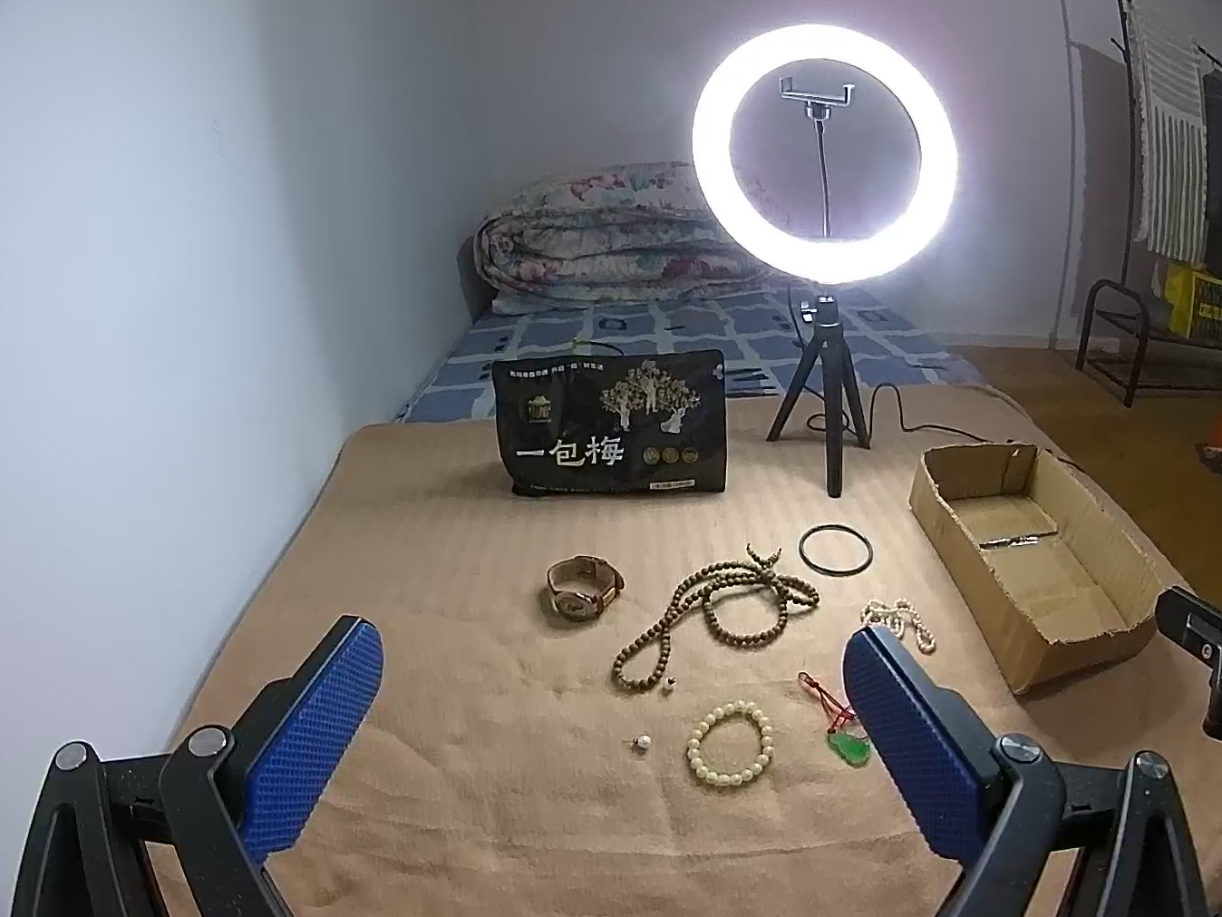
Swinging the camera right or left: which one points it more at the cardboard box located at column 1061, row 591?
Right
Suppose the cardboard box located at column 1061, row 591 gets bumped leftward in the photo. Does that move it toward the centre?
Yes
